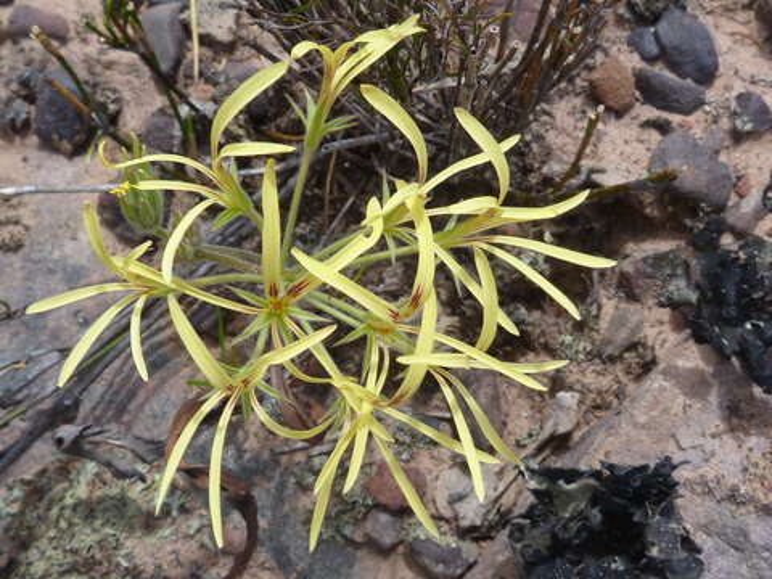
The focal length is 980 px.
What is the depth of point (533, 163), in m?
0.215
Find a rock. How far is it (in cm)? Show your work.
Pixel: (60, 116)
Endpoints: (47, 74), (71, 153)
Apparent span = sqrt((71 - 47)^2 + (153 - 74)^2) = 83 px
Real span ≈ 1.9 cm
Depth = focal length * real span / apparent span = 980 * 1.9 / 83 = 22.4 cm
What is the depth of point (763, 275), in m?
0.191
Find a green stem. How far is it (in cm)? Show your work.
Pixel: (296, 201)
Endpoints: (282, 261), (307, 147)
Apparent span = sqrt((307 - 282)^2 + (261 - 147)^2) = 117 px
Real span ≈ 2.0 cm
Depth = focal length * real span / apparent span = 980 * 2.0 / 117 = 16.8 cm
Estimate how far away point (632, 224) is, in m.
0.216
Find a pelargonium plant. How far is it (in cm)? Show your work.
Pixel: (332, 287)
Endpoints: (95, 248), (578, 316)
Apparent span = sqrt((578 - 95)^2 + (316 - 248)^2) = 488 px
Real span ≈ 7.6 cm
Depth = focal length * real span / apparent span = 980 * 7.6 / 488 = 15.3 cm
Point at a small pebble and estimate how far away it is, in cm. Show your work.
Pixel: (693, 169)
Endpoints: (660, 142), (727, 200)
Apparent span = sqrt((727 - 660)^2 + (200 - 142)^2) = 89 px
Real span ≈ 1.9 cm
Depth = focal length * real span / apparent span = 980 * 1.9 / 89 = 20.9 cm
